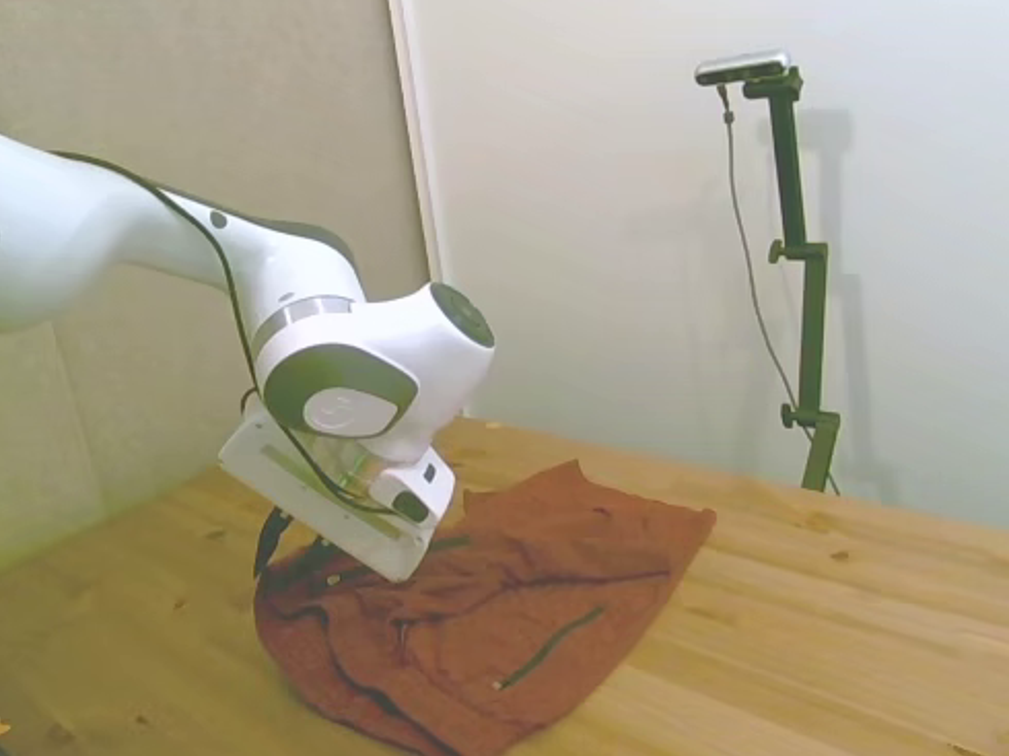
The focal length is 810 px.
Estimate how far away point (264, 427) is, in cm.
68.1
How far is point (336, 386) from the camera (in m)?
0.556
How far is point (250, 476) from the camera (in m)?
0.703
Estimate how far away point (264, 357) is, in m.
0.565
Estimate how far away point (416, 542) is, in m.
0.688
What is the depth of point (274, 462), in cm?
69.3
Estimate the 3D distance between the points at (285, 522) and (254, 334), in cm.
21.8
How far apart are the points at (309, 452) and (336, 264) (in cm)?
16.7
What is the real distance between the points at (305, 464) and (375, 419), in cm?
13.7
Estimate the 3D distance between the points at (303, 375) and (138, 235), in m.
0.147
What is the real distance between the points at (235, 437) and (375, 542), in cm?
15.1
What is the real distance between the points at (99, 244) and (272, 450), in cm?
27.8
